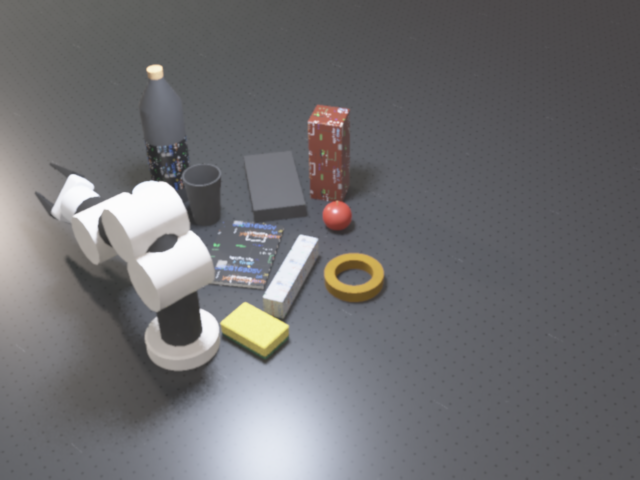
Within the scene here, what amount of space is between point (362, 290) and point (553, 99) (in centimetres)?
89.7

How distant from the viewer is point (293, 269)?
1.661m

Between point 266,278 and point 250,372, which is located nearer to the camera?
point 250,372

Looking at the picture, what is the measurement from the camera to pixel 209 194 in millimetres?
1781

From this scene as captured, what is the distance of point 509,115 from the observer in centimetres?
216.0

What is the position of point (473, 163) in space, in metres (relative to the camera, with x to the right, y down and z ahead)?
(0.355, -0.177, 2.002)

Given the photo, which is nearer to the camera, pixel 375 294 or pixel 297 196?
pixel 375 294

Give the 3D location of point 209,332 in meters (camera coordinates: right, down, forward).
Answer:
(-0.198, 0.165, 1.548)

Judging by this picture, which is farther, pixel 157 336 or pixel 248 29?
pixel 248 29

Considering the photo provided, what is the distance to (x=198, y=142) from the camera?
209.4cm

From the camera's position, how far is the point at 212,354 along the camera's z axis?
1.541m

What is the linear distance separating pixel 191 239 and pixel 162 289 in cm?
10.1

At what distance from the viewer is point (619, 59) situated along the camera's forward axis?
2373mm

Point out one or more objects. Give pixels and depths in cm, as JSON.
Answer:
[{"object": "bottle", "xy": [164, 132], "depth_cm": 178.0}, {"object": "sponge", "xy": [255, 330], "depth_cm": 155.6}]

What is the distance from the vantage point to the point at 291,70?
2.362 metres

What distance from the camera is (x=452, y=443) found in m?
1.393

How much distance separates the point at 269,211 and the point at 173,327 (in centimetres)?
42.6

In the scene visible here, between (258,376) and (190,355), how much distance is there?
124 mm
